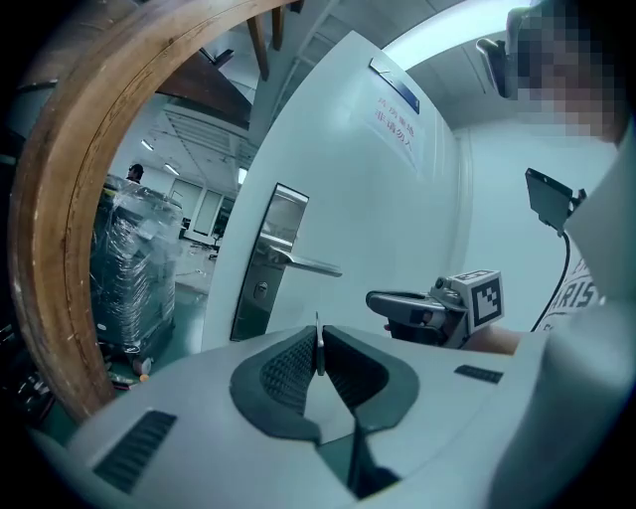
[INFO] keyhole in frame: true
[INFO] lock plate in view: true
